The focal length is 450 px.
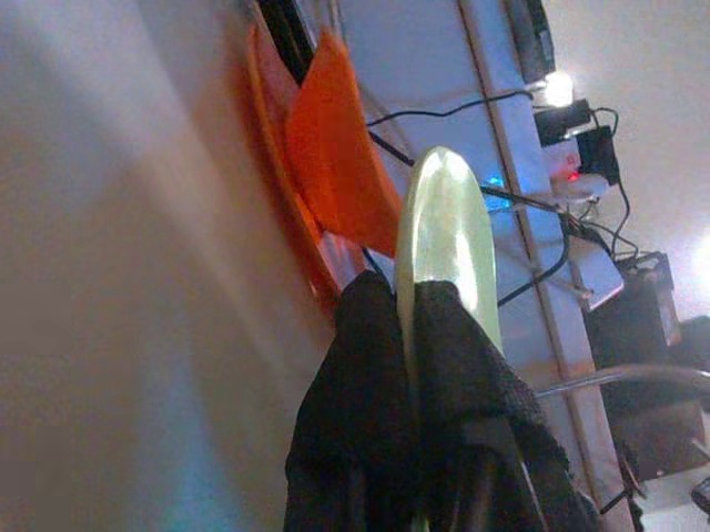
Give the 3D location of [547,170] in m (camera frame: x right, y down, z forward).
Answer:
(0.236, -0.125, 0.538)

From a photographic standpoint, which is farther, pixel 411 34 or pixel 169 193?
pixel 411 34

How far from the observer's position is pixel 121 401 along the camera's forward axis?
80 millimetres

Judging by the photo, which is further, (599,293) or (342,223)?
(599,293)

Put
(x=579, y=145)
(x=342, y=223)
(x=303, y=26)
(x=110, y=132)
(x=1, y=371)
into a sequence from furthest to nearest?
(x=579, y=145), (x=303, y=26), (x=342, y=223), (x=110, y=132), (x=1, y=371)

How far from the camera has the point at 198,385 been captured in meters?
0.101

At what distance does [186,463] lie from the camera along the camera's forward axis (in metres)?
0.089

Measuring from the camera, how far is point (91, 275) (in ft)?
0.275

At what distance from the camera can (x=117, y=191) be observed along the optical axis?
9.9cm

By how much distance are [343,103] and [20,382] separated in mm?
213

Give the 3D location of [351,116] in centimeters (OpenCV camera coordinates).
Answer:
(-0.2, -8.5, 24.3)

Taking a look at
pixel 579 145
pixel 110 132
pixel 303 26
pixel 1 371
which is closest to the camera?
pixel 1 371

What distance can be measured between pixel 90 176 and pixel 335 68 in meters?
0.182

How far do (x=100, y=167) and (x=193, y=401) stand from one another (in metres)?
0.055

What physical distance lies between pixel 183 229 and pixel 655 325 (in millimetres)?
693

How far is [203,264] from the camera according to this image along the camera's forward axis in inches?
5.02

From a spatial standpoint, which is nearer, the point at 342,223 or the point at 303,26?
the point at 342,223

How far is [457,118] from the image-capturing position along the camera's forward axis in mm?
489

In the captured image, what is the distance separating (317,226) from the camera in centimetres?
31.7

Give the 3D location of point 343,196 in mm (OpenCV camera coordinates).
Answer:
(-7, -47, 281)

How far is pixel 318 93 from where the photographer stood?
0.842ft

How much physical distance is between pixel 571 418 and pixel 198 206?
639 mm
